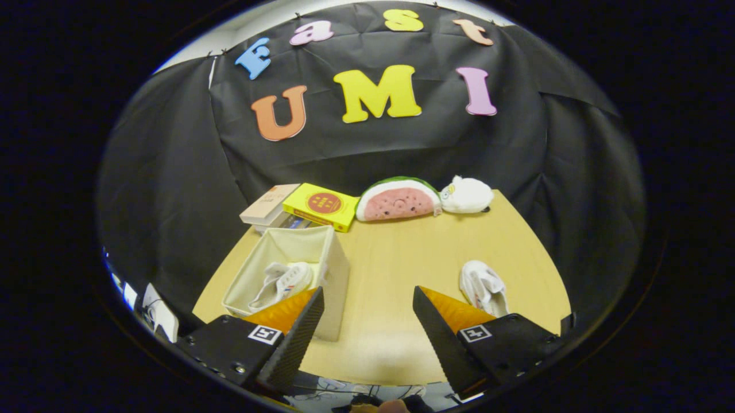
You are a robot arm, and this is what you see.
Question: In 'the white canvas shoe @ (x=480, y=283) is ___ the camera than the white plush @ (x=468, y=195)', which phrase, farther from or closer to, would make the sentence wrong?
Answer: farther from

Question: Pulling the white canvas shoe to centre it in the picture: is the leading edge its left or right side?
Answer: left

Question: If you covered the half of the photo that does show the white canvas shoe, which half would stay visible, left or right?
Answer: left

